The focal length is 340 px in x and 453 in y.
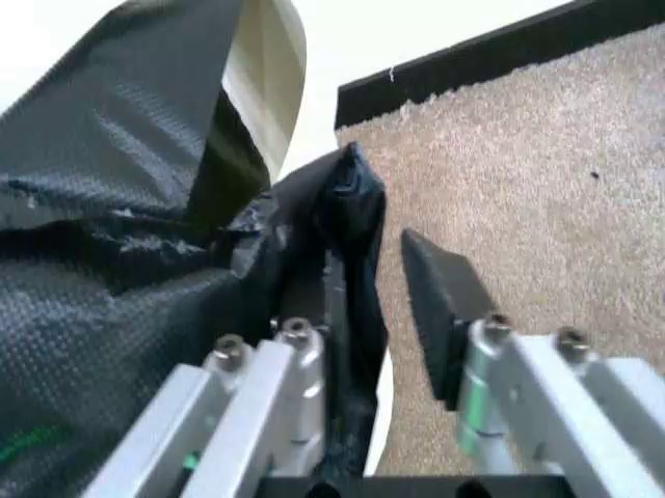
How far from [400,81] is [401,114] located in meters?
0.034

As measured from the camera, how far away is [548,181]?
0.367 metres

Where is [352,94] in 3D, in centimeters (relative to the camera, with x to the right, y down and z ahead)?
(3.5, -17.3, 49.2)

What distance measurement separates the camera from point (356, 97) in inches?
19.38

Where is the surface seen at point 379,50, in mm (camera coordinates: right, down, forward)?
(69, -205, 454)

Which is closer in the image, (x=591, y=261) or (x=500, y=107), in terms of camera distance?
(x=591, y=261)

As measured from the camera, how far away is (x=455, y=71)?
1.488 ft

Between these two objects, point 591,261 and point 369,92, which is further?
point 369,92

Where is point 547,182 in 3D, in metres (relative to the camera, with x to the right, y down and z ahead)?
(0.240, -0.058, 0.367)

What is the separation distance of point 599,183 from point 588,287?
94 millimetres

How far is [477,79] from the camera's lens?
0.455 m

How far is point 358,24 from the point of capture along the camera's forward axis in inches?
17.10

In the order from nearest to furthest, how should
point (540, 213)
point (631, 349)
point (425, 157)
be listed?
point (631, 349) < point (540, 213) < point (425, 157)

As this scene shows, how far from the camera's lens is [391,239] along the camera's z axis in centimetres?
41.2

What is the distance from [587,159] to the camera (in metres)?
0.360

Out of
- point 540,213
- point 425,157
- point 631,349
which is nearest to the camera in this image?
point 631,349

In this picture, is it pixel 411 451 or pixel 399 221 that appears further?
pixel 399 221

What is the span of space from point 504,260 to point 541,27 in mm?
240

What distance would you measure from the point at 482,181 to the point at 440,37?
15.7 centimetres

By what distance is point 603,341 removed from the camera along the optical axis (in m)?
0.290

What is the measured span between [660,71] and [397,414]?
16.01 inches

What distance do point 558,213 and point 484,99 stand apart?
0.158 metres

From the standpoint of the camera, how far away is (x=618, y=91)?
379mm
